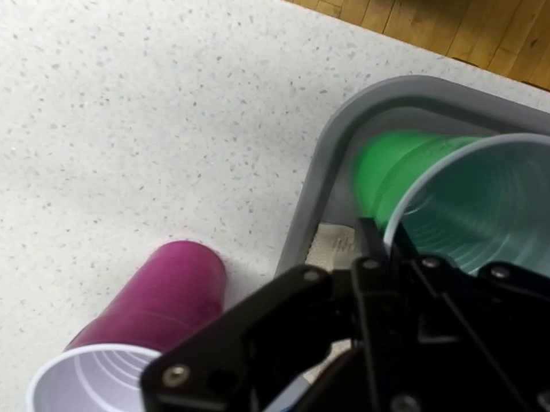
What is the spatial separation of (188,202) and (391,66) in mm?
158

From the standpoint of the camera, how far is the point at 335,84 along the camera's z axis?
0.828ft

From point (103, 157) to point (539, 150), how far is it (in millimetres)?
247

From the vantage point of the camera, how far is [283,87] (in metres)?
0.254

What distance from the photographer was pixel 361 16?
3.269 feet

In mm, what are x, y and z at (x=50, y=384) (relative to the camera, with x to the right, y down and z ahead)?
(-113, 90, 219)

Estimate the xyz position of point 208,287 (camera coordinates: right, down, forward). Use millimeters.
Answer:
(-40, 49, 255)

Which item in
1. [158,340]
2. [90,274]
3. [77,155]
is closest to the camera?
[158,340]

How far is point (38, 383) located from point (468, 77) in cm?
28.7

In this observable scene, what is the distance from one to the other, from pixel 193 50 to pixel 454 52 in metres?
0.964

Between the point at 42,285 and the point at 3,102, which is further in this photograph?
the point at 42,285

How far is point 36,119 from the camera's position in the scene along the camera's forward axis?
0.272 metres

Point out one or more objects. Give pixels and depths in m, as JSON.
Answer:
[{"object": "green cup", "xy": [407, 154], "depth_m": 0.182}]

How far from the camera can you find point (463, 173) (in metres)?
0.230

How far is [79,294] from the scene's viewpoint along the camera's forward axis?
1.081ft

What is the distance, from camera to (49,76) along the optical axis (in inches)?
10.23

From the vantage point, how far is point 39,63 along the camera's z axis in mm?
257

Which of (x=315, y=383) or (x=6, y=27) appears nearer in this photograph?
(x=315, y=383)
